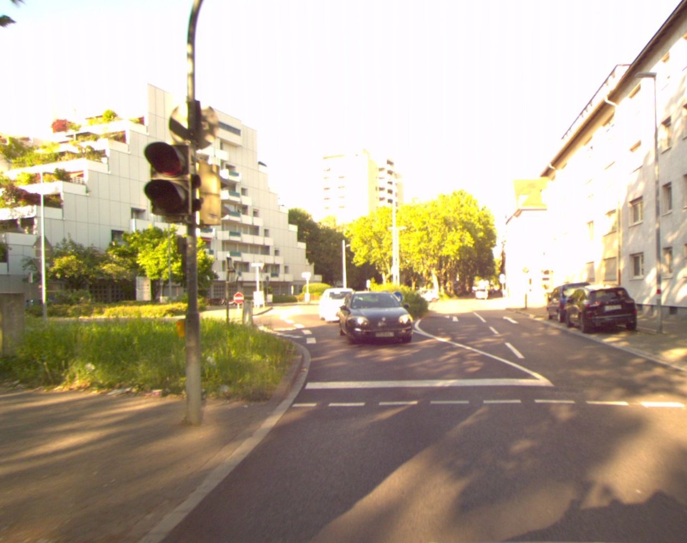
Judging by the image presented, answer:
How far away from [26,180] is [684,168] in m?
59.4

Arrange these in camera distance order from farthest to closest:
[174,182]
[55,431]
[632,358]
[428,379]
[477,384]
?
[632,358] → [428,379] → [477,384] → [55,431] → [174,182]

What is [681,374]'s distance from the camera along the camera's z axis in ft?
28.5

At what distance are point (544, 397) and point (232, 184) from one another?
71.8m

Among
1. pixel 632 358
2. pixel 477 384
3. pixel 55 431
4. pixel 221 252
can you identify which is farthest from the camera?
pixel 221 252

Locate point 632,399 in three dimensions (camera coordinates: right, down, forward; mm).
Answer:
(4351, 1911, 6606)

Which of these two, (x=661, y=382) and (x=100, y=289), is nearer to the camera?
(x=661, y=382)

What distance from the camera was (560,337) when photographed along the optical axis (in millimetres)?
15998

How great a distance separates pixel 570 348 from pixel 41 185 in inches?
2247

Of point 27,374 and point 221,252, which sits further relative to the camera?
point 221,252

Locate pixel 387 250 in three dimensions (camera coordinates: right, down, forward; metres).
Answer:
(7.25, -2.87, 71.39)

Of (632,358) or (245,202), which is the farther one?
(245,202)

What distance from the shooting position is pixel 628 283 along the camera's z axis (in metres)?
23.8

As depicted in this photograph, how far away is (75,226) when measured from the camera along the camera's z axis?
5579 cm

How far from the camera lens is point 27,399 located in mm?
8328

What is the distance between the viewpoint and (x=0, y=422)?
7063mm

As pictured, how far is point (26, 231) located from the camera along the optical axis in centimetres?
5228

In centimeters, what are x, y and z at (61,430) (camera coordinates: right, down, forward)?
(-325, 194, 658)

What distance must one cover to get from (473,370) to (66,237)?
5410 centimetres

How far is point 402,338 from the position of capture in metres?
12.8

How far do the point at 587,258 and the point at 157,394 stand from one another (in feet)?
101

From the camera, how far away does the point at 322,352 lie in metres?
13.1

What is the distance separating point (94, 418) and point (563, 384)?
707 cm
